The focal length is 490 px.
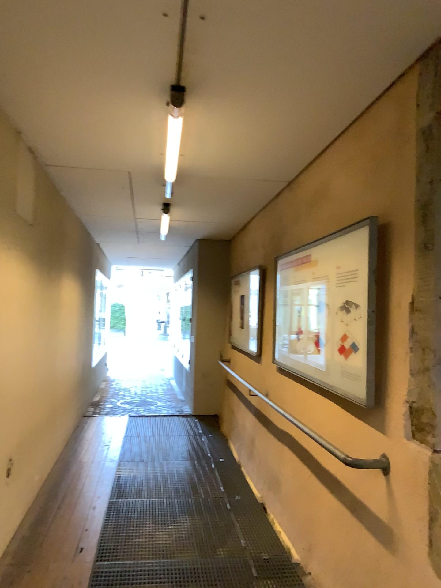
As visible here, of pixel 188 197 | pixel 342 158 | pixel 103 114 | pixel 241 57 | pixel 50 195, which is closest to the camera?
pixel 241 57

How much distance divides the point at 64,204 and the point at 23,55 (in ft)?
8.70

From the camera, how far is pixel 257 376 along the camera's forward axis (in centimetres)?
477

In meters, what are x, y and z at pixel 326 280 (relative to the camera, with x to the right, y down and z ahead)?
(0.61, -0.07, 2.86)

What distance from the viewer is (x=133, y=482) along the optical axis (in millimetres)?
4273

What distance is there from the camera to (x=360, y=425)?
2.40 meters

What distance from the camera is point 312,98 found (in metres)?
2.38

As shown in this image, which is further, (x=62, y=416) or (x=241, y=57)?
(x=62, y=416)

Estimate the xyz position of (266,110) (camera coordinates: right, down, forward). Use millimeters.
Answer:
(231, -934, 2521)

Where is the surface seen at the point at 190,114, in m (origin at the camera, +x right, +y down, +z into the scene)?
(-0.17, -0.95, 2.64)

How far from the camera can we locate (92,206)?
4789 mm

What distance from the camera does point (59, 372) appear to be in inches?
185

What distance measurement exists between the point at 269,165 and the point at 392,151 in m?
1.38

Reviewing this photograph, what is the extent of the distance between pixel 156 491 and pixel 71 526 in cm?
85

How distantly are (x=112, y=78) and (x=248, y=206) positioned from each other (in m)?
2.78

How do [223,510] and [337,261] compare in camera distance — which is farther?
[223,510]

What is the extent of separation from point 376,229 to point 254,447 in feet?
9.30

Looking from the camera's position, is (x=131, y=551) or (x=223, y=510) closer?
(x=131, y=551)

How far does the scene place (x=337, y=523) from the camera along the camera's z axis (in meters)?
2.60

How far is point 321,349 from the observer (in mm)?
2912

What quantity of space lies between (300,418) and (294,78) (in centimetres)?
212

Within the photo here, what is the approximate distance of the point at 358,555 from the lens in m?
2.35

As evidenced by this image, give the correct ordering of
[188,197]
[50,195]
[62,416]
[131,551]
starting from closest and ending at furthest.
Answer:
[131,551] → [50,195] → [188,197] → [62,416]
